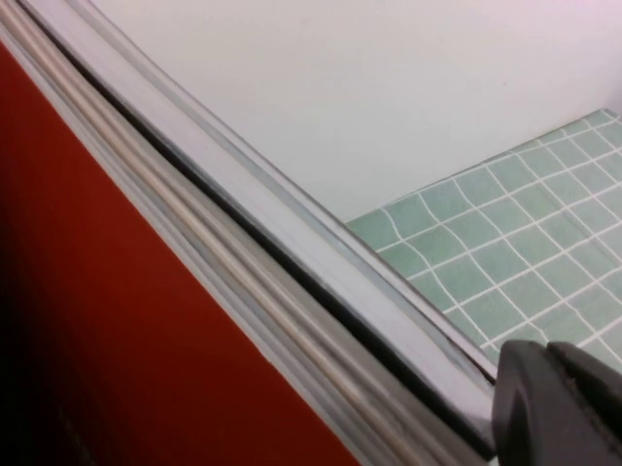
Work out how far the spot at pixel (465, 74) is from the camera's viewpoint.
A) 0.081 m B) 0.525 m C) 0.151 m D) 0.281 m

B

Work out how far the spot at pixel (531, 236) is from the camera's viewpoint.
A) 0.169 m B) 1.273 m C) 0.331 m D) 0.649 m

D

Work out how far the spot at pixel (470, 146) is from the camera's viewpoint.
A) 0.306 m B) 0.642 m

B

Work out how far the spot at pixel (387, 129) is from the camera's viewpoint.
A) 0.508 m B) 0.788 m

A

